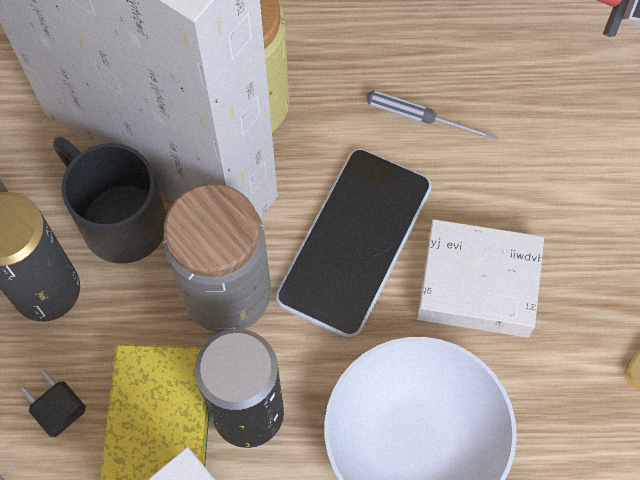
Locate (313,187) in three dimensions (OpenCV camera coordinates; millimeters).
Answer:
(-5, -42, 912)

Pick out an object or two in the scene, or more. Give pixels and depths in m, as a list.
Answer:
- jar (218, 257): 0.742 m
- mug (112, 198): 0.904 m

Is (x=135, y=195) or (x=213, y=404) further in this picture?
(x=135, y=195)

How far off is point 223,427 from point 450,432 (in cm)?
17.2

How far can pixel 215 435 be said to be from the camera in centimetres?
84.0

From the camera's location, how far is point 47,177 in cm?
91.5

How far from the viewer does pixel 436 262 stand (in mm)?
857

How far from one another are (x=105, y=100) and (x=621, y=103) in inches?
16.67

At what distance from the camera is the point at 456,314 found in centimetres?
84.3

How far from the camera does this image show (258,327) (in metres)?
0.870

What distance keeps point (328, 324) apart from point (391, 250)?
7.7 cm

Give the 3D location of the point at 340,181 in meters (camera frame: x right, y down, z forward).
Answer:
(0.016, -0.046, 0.905)

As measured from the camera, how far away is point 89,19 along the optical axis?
684 millimetres

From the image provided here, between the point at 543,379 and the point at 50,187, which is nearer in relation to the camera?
the point at 543,379

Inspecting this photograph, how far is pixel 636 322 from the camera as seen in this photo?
0.871 metres

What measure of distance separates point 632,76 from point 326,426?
399mm

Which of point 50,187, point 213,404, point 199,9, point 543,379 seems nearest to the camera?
point 199,9

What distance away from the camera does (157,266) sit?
0.888 metres
